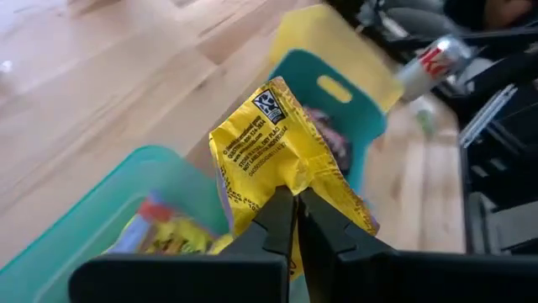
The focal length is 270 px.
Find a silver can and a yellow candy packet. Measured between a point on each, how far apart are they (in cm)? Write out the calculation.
Silver can: at (445, 57), depth ≈ 45.5 cm
Yellow candy packet: at (267, 146), depth ≈ 11.1 cm
Offset across the image ≈ 33.7 cm
Depth offset = 45.5 - 11.1 = 34.4 cm
Distance = √(offset across the image² + depth offset²) = √(33.7² + 34.4²) = 48.2 cm
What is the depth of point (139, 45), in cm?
30.6
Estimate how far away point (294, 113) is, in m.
0.115
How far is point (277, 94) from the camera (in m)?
0.115
